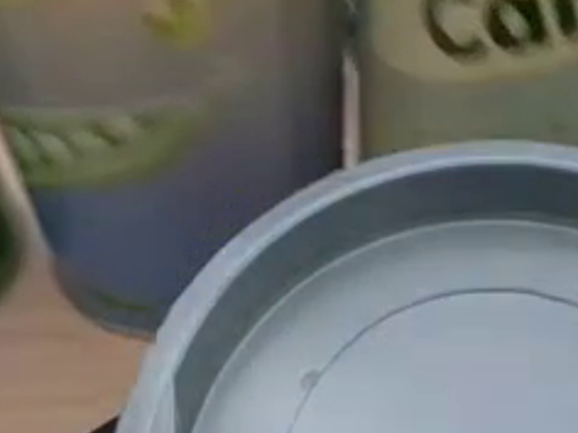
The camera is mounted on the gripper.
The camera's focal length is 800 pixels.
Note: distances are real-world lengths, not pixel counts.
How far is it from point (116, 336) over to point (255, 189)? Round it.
5 centimeters
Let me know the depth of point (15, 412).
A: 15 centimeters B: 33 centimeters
A
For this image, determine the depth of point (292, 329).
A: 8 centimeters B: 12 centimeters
A
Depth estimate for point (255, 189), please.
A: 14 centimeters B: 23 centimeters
A
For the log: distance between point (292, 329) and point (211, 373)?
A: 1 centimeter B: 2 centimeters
A
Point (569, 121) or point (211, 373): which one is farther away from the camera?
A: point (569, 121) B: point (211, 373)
A
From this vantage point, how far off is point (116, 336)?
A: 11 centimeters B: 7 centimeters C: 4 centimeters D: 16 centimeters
D
